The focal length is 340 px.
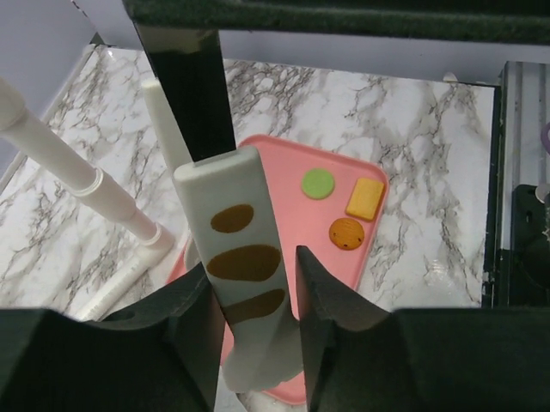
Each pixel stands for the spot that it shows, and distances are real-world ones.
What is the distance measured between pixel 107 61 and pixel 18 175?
262 mm

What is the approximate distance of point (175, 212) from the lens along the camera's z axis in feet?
1.564

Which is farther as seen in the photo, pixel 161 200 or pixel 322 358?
pixel 161 200

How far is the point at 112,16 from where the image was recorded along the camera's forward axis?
63.3cm

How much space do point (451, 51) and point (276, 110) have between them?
0.913ft

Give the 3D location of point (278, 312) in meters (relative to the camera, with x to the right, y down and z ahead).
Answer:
(0.000, 0.037, 0.122)

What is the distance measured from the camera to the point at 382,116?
495 millimetres

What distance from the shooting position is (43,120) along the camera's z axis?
1.939 ft

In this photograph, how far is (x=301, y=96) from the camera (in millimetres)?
531

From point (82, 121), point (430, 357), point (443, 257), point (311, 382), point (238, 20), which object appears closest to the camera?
point (430, 357)

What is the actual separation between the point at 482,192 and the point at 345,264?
20.1 cm

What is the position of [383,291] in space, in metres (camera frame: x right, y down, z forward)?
(0.124, 0.096, 0.395)

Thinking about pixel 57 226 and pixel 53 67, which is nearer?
pixel 57 226

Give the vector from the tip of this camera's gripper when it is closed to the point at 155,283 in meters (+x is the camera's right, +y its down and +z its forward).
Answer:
(-0.153, 0.077, 0.289)

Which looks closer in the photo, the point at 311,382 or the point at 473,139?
the point at 311,382

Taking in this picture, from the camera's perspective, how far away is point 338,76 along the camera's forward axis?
53.7 cm

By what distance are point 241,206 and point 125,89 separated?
59.4 centimetres

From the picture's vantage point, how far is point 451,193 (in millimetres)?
432

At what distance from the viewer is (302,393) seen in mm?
360

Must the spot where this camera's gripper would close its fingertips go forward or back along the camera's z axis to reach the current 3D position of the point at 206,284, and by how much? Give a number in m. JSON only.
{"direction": "back", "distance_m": 0.049}

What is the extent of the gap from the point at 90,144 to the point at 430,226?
0.533 metres

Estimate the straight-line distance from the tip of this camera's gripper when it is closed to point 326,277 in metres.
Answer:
0.051

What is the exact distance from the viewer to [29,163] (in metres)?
0.555

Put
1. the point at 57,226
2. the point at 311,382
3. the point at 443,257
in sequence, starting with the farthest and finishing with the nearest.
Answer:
the point at 57,226 → the point at 443,257 → the point at 311,382

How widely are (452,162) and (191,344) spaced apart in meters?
0.457

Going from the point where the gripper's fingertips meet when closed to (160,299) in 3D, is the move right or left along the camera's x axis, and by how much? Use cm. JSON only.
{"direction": "left", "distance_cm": 2.3}

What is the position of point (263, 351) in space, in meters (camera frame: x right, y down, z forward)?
(-0.006, 0.054, 0.128)
